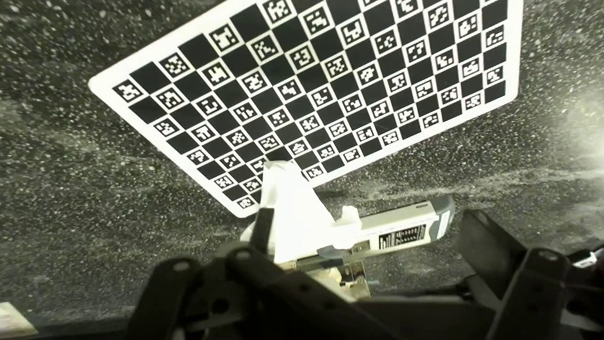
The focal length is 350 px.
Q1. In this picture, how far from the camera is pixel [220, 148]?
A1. Roughly 300 mm

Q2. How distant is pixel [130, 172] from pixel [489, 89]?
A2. Roughly 333 mm

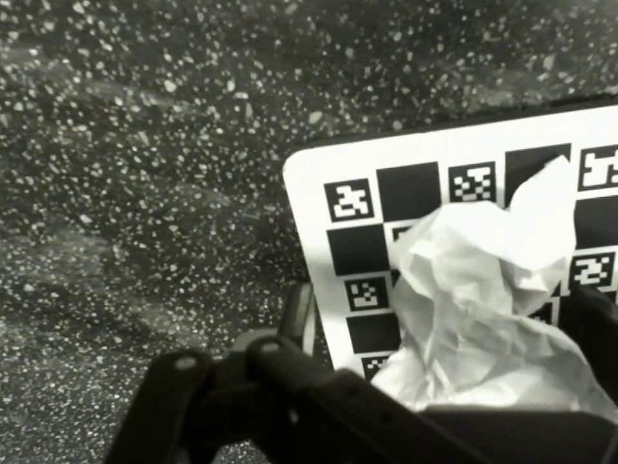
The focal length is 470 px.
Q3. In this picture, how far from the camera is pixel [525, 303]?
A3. Roughly 140 mm

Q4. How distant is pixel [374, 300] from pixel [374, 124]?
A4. Roughly 68 mm

